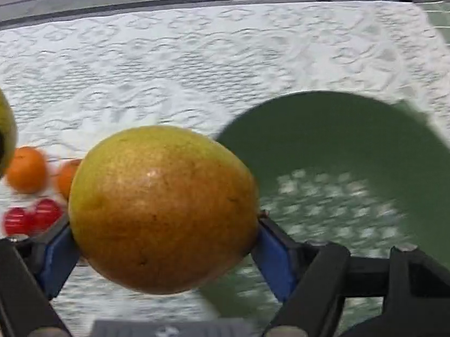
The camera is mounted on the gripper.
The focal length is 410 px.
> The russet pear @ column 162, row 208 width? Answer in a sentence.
The real-world width of the russet pear @ column 162, row 208 is close to 6.1 centimetres.
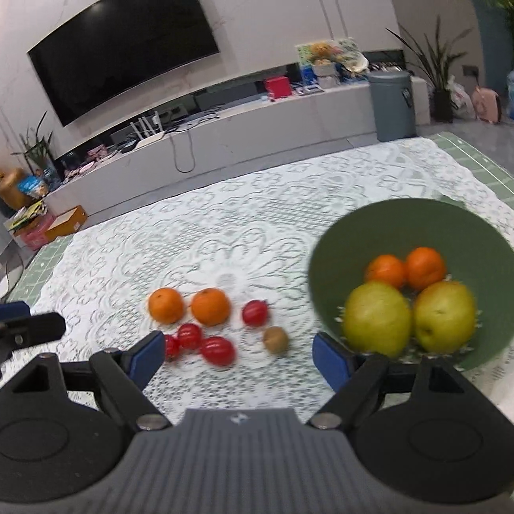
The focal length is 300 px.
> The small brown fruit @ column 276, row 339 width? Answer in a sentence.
The real-world width of the small brown fruit @ column 276, row 339 is close to 2.6 centimetres.
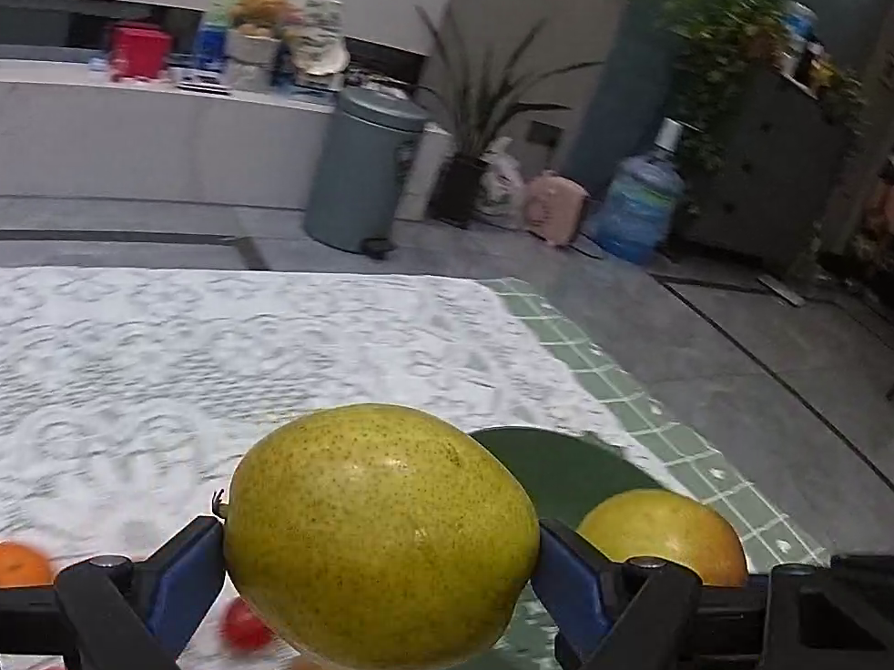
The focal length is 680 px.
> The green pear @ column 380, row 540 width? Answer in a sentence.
The real-world width of the green pear @ column 380, row 540 is close to 6.3 centimetres.
